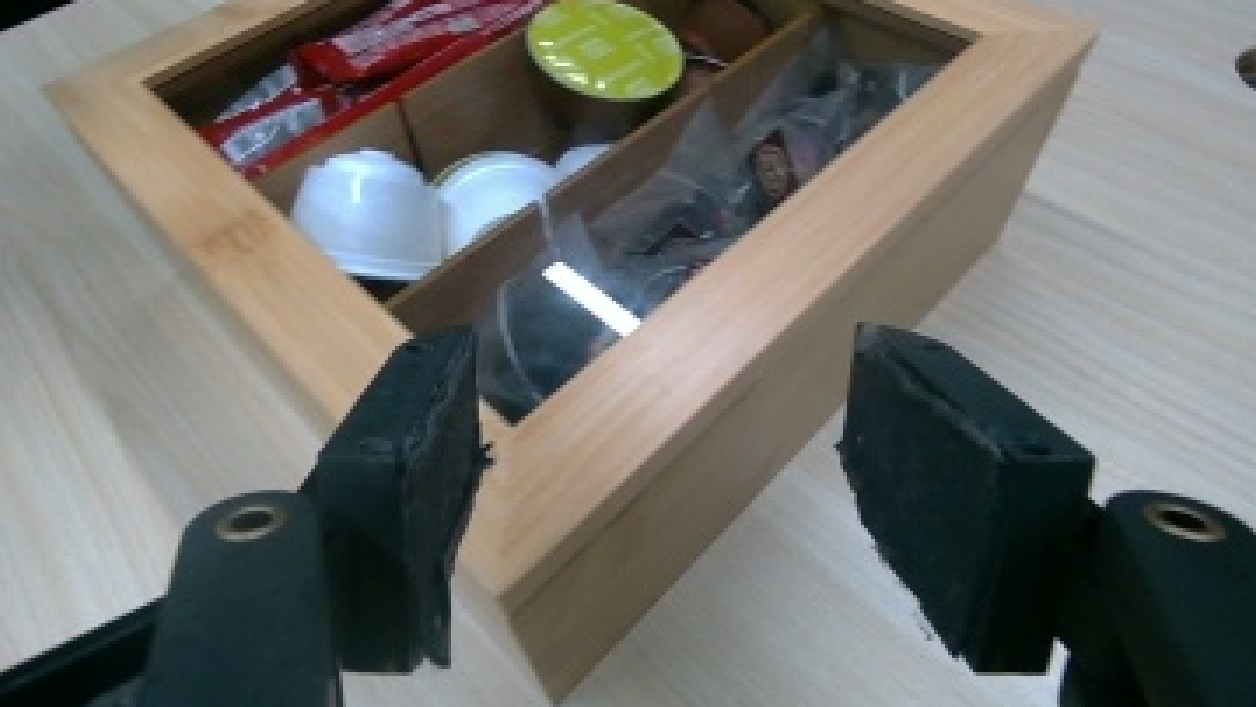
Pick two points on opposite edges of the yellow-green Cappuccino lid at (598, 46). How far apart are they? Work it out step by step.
Physical size ~ 5.2 cm
Opposite edges: (530, 30), (680, 67)
Size in the image = sqrt((680 - 530)**2 + (67 - 30)**2) = 154 px
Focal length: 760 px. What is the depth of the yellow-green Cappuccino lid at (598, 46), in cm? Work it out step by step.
Distance from the camera = focal length * physical size / size in the image = 760 * 5.2 / 154 = 25.7 cm
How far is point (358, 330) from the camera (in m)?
0.167
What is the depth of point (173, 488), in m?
0.245
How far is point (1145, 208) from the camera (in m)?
0.292
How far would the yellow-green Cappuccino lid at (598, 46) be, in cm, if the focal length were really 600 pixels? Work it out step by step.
Distance from the camera = focal length * physical size / size in the image = 600 * 5.2 / 154 = 20.3 cm
